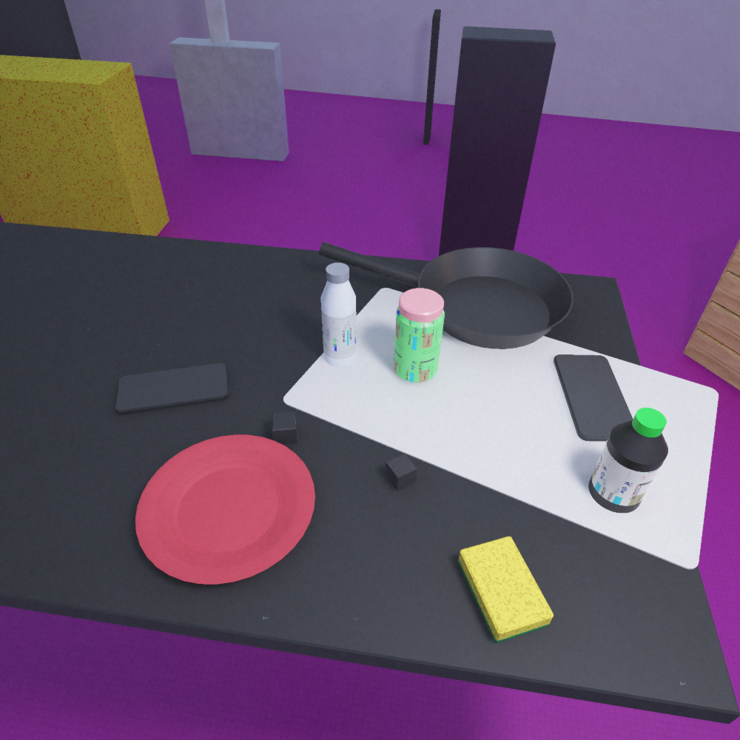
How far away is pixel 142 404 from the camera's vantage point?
0.77m

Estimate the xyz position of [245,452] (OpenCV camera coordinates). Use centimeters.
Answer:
(-15.2, 10.0, 71.1)

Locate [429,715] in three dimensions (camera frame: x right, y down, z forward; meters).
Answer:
(0.125, 0.727, 1.227)

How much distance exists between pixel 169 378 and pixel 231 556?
300mm

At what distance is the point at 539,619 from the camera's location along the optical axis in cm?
55.1

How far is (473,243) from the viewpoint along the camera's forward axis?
2.18m

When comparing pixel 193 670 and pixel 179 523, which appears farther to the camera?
pixel 193 670

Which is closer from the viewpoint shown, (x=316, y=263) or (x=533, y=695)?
(x=316, y=263)

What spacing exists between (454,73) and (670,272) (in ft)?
7.15

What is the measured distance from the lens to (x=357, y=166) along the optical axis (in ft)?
10.59

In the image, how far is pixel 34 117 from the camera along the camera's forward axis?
2.22 metres

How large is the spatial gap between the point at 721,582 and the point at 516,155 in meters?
1.39

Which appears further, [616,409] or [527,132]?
[527,132]

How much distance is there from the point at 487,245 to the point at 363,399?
154.1 centimetres

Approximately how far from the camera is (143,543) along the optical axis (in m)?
0.61

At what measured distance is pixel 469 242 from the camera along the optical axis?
218.0cm

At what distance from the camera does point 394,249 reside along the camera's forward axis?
259.8 centimetres
